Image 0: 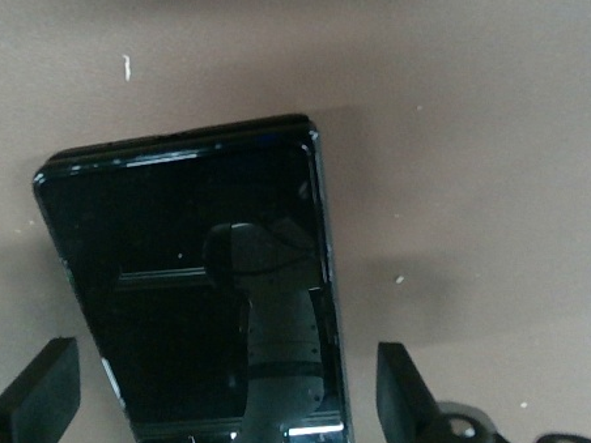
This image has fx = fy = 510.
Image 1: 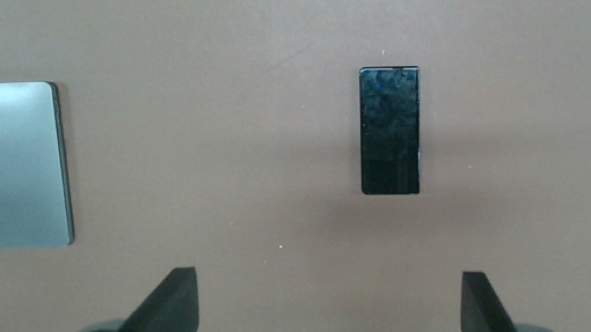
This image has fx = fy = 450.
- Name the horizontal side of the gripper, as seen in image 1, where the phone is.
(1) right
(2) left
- 1
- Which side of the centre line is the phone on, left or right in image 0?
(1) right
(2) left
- 2
